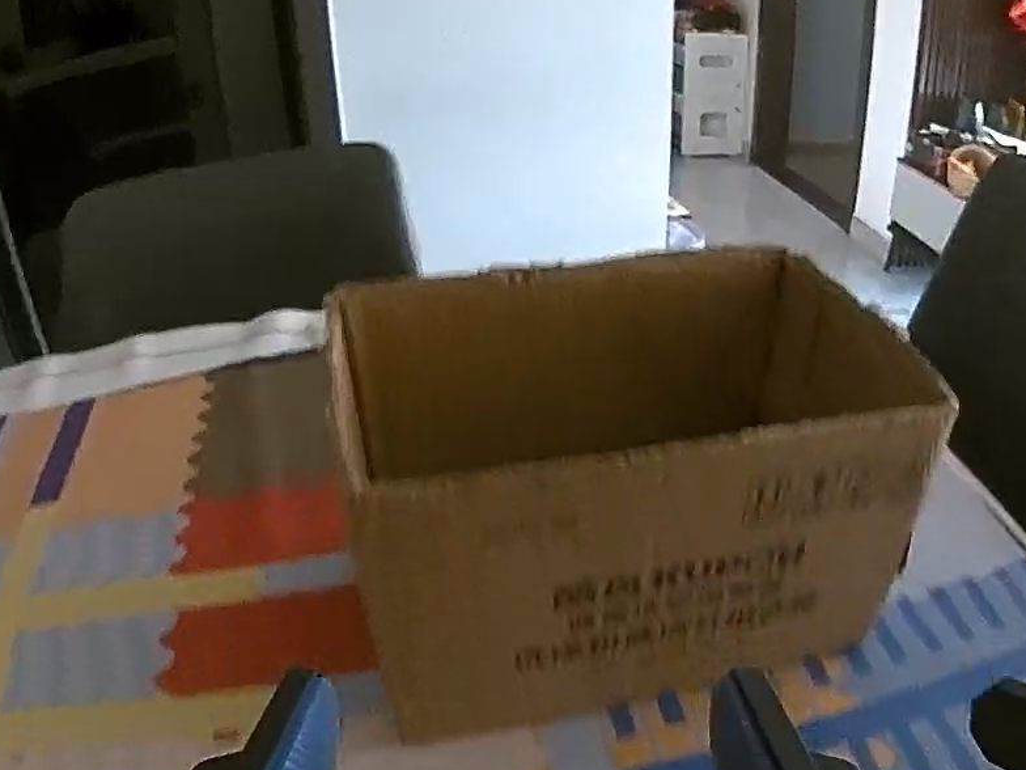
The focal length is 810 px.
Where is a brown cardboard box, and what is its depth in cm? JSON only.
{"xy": [623, 478], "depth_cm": 25.8}
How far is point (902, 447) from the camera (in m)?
0.28
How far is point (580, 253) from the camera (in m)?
1.51
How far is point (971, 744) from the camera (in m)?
0.32
